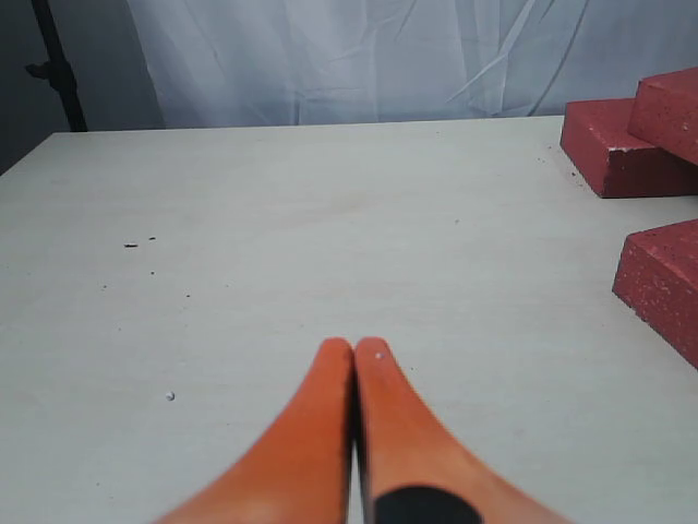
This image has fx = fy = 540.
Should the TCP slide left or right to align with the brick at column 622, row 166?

right

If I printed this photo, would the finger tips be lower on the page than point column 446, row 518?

no

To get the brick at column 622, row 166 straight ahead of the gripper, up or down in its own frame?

down

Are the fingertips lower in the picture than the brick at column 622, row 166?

yes

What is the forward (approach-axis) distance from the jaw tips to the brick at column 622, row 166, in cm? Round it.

approx. 36 centimeters

